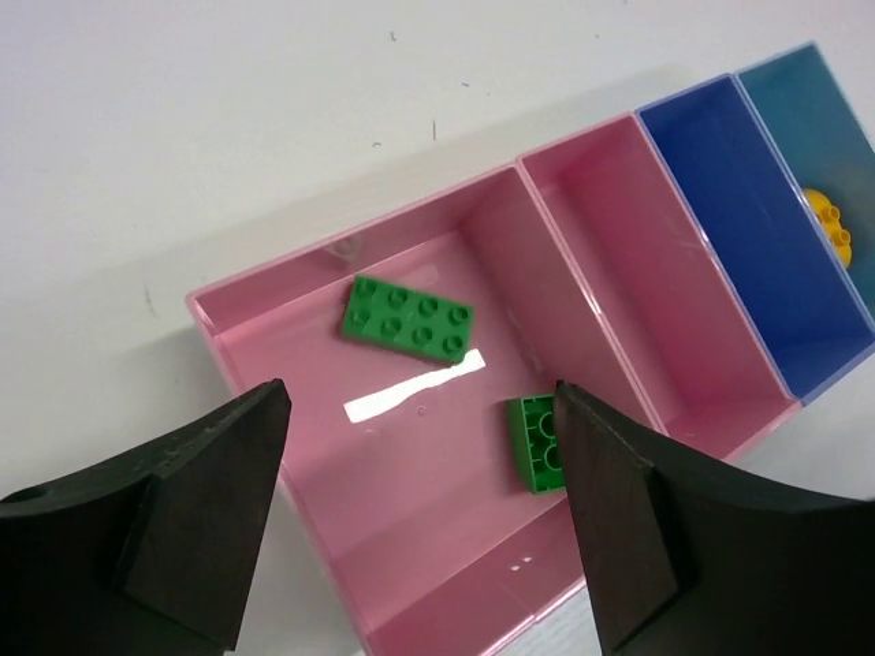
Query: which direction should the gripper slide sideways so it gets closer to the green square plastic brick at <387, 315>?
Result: Left
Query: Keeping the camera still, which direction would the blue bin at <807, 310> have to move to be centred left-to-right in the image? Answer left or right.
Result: Left
